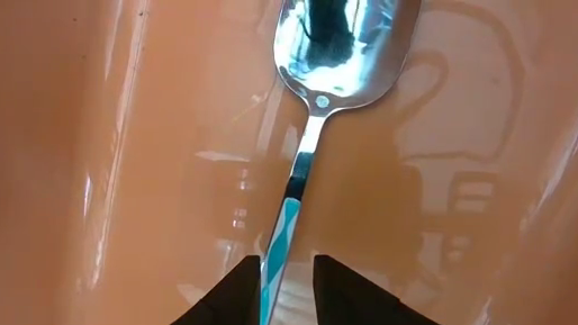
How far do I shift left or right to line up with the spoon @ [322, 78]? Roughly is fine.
Just about 1 cm right.
